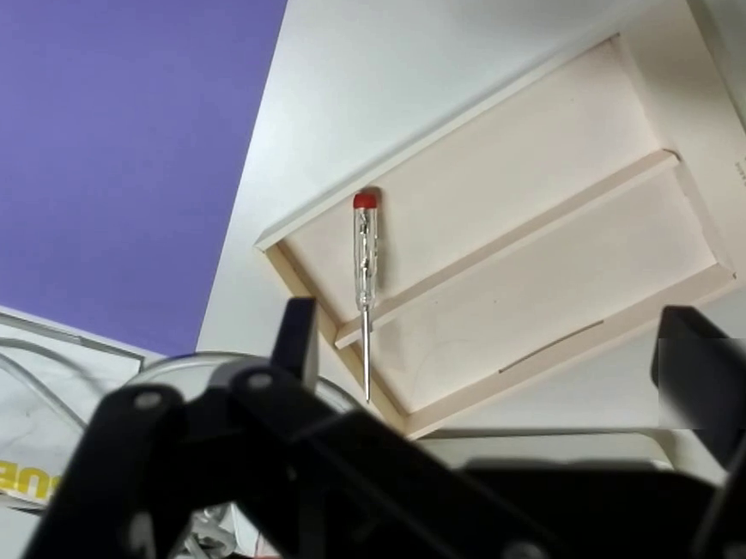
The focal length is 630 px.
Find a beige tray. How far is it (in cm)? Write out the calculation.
Pixel: (725, 129)
Endpoints: (338, 353), (740, 117)
Size in pixels = √((740 − 338)² + (353 − 117)²) = 466 px
True size ≈ 28.7 cm
Depth = focal length × true size / size in pixels = 630 × 28.7 / 466 = 38.8 cm
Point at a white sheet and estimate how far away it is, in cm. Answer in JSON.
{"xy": [3, 422], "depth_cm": 49.1}
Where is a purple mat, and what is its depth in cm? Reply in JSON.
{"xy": [51, 120], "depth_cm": 40.6}
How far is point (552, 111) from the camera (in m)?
0.385
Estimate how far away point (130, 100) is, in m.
0.399
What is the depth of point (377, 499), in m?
0.081
